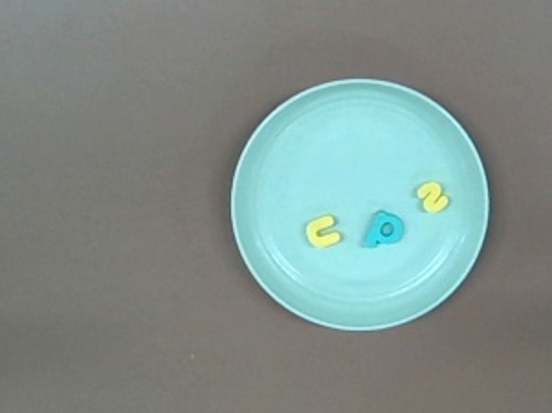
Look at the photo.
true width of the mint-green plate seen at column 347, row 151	19.9 cm
